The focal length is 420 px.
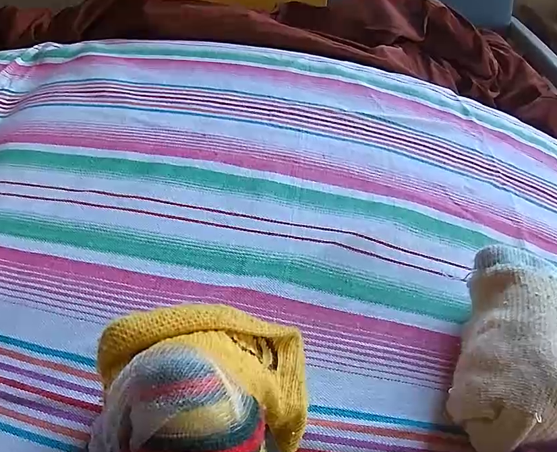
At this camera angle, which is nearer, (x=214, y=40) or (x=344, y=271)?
(x=344, y=271)

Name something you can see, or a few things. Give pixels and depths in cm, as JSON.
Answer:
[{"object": "rolled yellow sock", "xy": [198, 444], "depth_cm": 7.1}, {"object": "striped bedsheet", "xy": [181, 181], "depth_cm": 18.7}]

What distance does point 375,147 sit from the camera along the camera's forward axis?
0.231 metres

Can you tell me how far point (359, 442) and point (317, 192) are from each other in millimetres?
113

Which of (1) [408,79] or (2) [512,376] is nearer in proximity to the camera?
(2) [512,376]

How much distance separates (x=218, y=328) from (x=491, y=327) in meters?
0.095

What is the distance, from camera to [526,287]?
133 mm

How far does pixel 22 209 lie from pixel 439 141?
0.785ft

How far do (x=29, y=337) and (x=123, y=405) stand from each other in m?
0.071

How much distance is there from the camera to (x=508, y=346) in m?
0.119

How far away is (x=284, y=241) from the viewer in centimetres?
17.2

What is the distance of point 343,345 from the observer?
5.67 inches

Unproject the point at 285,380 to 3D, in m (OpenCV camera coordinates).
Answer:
(0.003, 0.041, 0.106)

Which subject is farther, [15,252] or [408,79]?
[408,79]

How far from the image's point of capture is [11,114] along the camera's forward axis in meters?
0.223

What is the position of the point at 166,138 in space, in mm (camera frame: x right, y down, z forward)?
(-55, -47, 207)

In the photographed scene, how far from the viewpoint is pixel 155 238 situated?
16.2 cm

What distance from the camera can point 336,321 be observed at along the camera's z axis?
150 mm
